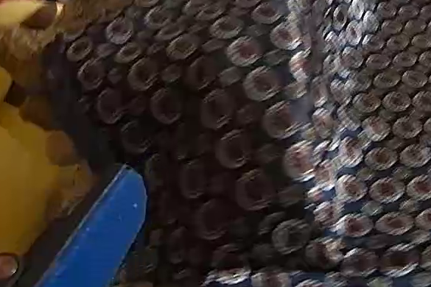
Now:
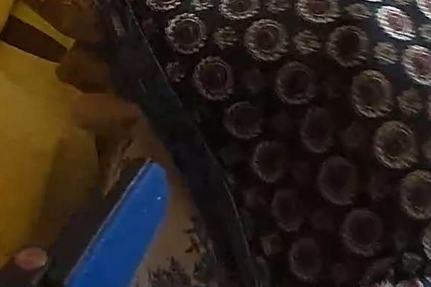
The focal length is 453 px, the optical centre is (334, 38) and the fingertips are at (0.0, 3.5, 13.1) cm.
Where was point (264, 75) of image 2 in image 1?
[145, 101]
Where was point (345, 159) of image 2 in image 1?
[199, 162]
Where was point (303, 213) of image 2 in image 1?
[177, 209]
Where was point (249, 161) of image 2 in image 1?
[143, 170]
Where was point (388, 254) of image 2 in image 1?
[231, 240]
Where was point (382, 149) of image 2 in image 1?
[224, 153]
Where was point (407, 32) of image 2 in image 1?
[254, 58]
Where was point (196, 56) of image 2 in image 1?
[97, 90]
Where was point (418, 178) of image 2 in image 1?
[252, 177]
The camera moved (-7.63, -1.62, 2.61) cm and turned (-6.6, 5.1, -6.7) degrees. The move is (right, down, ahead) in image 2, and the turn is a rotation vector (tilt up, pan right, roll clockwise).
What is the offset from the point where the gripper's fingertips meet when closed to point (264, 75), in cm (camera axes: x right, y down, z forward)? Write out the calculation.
Same point in image 1: (145, 101)
Lens distortion: too large to triangulate
Depth by eye ≈ 14.7 cm
Right of the camera = (x − centre x) × depth ÷ focal length = (264 − 334) × 14.7 ÷ 453 = -2.3 cm
Down from the camera = (y − centre y) × depth ÷ focal length = (75 − 38) × 14.7 ÷ 453 = 1.2 cm
From the fingertips = (right, down, depth) − fingertips = (-2.3, 1.2, 14.7) − (0.0, 3.5, 13.1) = (-2.3, -2.3, 1.6) cm
Would closing now pinch that exact spot? no
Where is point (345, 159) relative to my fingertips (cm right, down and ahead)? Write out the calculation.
Same point in image 1: (199, 162)
Lens distortion: large, but it has little effect on this depth
Without the rotation = (199, 162) rotated by (6.6, -5.1, 6.7) degrees = (147, 92)
Parallax in x = 147 − 345 = -198 px
Pixels from centre = 147 − 334 = -187 px
Depth = (focal length × move right − pixels from centre × move ahead) ÷ parallax = (453 × (-7.63) − (-187) × 2.61) ÷ (-198) = (-3456.39 − (-488.07)) ÷ (-198) = -2968.32 ÷ (-198) = 15.0 cm
Right of the camera = (x − centre x) × depth ÷ focal length = (345 − 334) × 15.0 ÷ 453 = 0.4 cm
Down from the camera = (y − centre y) × depth ÷ focal length = (159 − 38) × 15.0 ÷ 453 = 4.0 cm
From the fingertips = (right, down, depth) − fingertips = (0.4, 4.0, 15.0) − (0.0, 3.5, 13.1) = (0.4, 0.5, 1.9) cm
Would closing now pinch that exact spot? no
